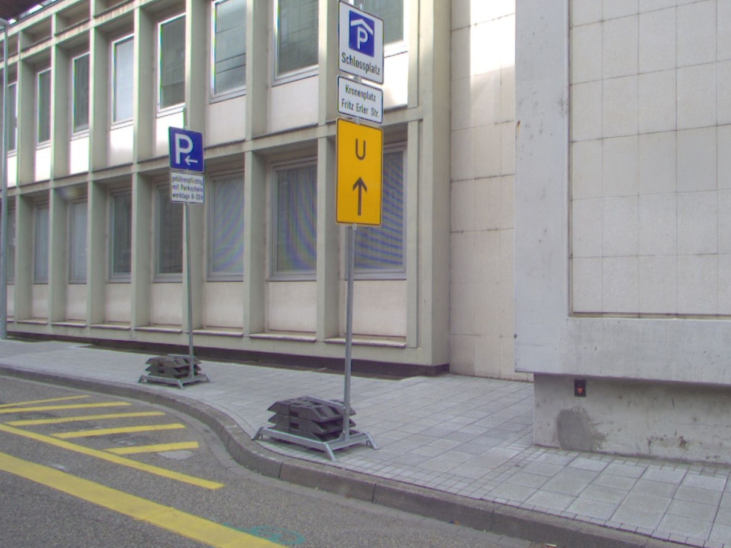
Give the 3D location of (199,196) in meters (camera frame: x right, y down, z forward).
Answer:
(-2.51, -1.15, 9.33)

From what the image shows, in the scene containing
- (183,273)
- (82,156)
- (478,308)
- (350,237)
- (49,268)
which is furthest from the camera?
(49,268)

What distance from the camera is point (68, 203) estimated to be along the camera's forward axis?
16.9m

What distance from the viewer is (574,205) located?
5.11m

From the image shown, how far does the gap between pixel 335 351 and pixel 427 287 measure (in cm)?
217

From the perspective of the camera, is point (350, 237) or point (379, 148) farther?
point (350, 237)

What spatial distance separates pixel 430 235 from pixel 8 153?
14365 mm

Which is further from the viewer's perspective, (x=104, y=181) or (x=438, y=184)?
(x=104, y=181)

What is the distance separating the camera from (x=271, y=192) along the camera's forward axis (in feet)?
39.0

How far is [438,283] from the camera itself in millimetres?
9153

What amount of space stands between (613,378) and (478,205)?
473cm

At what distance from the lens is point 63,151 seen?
16.8m

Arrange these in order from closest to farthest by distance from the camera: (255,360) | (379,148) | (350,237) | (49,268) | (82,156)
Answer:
1. (379,148)
2. (350,237)
3. (255,360)
4. (82,156)
5. (49,268)

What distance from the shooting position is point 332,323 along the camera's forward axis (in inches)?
417

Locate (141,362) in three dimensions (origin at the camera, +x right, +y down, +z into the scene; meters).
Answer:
(-4.23, 1.63, 11.75)

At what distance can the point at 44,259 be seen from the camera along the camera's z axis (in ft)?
58.9

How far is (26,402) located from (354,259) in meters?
5.25

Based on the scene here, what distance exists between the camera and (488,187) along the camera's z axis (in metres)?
9.06

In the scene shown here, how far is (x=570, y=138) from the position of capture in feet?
16.9

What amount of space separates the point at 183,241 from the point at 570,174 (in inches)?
462

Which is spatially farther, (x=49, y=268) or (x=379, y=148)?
(x=49, y=268)

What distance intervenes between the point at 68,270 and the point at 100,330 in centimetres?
276

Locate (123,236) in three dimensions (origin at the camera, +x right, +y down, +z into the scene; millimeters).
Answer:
(-6109, -919, 15794)
